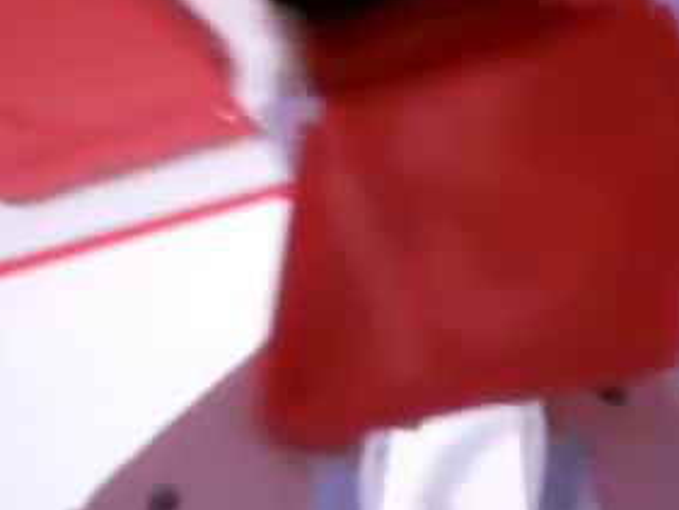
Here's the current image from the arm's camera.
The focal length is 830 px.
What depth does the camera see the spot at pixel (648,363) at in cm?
5.1 centimetres.
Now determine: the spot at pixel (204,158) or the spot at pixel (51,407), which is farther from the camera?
The spot at pixel (51,407).
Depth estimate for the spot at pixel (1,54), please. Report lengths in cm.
5.7 centimetres.
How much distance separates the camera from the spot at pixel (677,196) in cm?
5.2 centimetres.
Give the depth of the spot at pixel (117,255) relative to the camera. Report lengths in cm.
10.2 centimetres.
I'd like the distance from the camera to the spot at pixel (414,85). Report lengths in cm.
6.1 centimetres.
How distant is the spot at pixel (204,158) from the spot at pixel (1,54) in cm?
2.1 centimetres.
